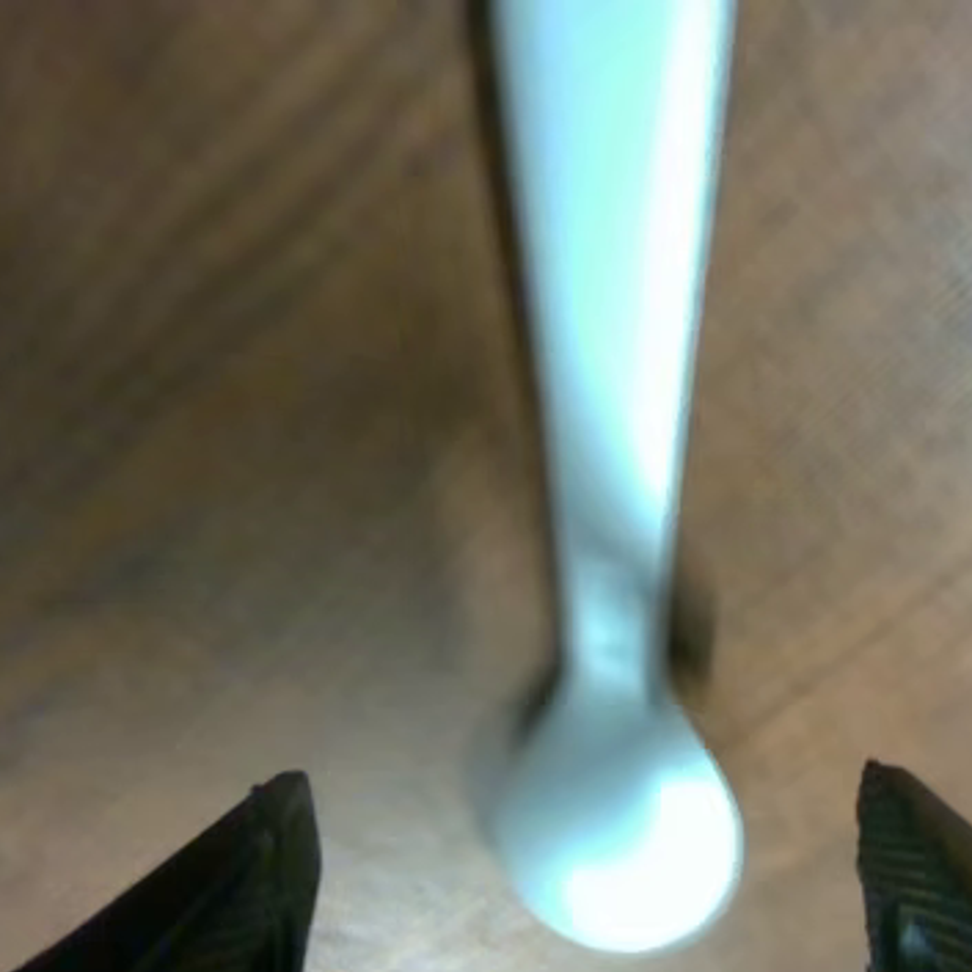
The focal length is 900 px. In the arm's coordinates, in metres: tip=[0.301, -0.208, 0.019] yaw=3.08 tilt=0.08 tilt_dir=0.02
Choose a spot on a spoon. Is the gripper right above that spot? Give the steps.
Spoon: pixel (618, 830)
Where the gripper would land: (581, 673)
Error right in the image ≈ 0.005 m
Error up in the image ≈ -0.024 m
Image right, in the arm's axes = (cos(yaw), sin(yaw)) = (cos(3.08), sin(3.08)) = (-0.998, 0.062)
Image up, in the arm's axes = (-sin(yaw), cos(yaw)) = (-0.062, -0.998)
Move = error right · image right + error up · image up = 0.005 · (-0.998, 0.062) + (-0.024) · (-0.062, -0.998) = (-0.004, 0.024) m
Target = tip + move = (0.301, -0.208) + (-0.004, 0.024) = (0.297, -0.184) m
Length of the move = √((-0.004)² + 0.024²) = 0.024 m
Lined up (within 0.02 m)? 0.024 ≥ 0.02, so no
